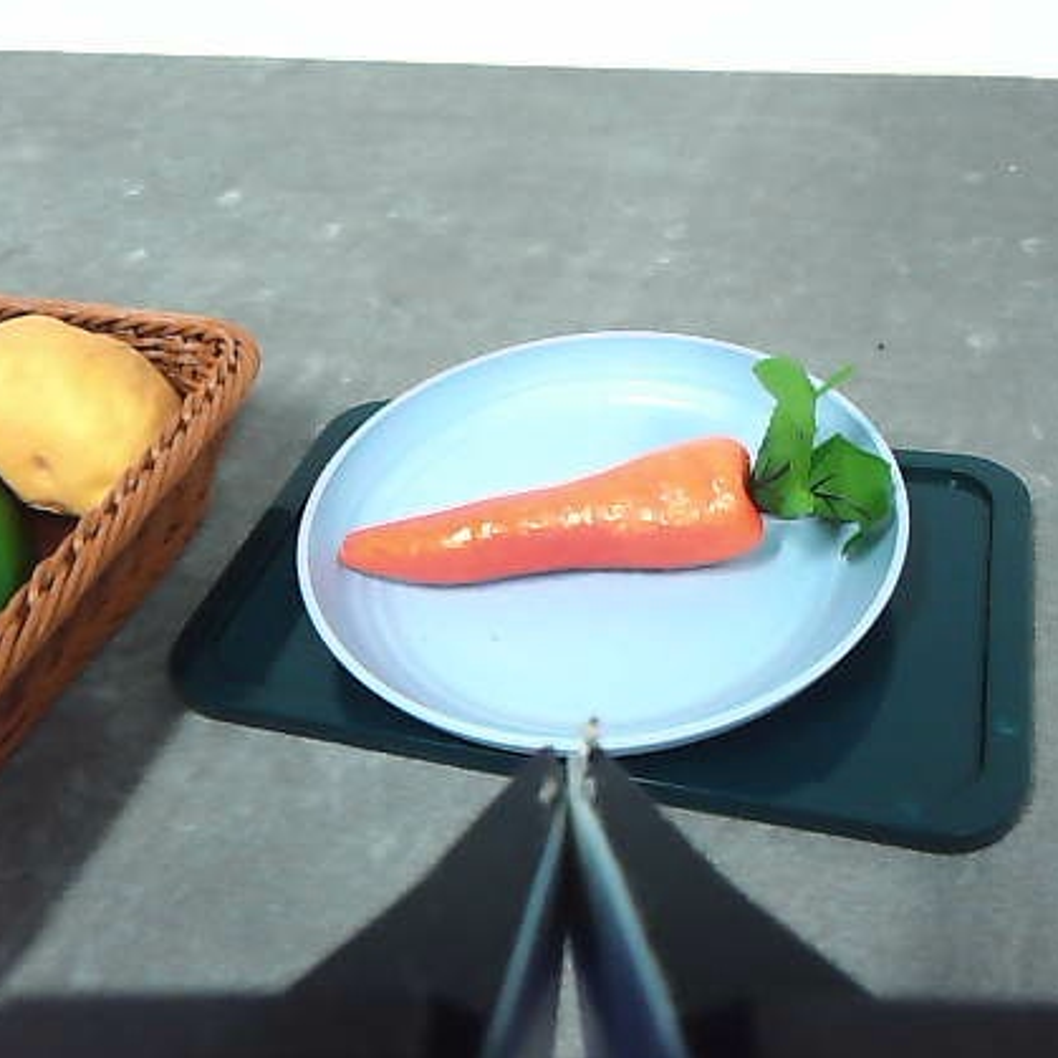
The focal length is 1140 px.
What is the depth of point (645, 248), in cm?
55.1
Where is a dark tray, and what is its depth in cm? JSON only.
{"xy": [905, 748], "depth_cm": 32.4}
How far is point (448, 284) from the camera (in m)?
0.54
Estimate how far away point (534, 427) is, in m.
0.43
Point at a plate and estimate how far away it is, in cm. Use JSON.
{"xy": [680, 655], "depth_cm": 35.1}
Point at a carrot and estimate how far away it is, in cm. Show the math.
Position in the image: (675, 508)
Edges: (406, 580), (748, 489)
Apparent span = √((748 − 406)² + (580 − 489)²) = 354 px
Physical span ≈ 11.5 cm
Depth = focal length × physical span / apparent span = 1140 × 11.5 / 354 = 37.0 cm
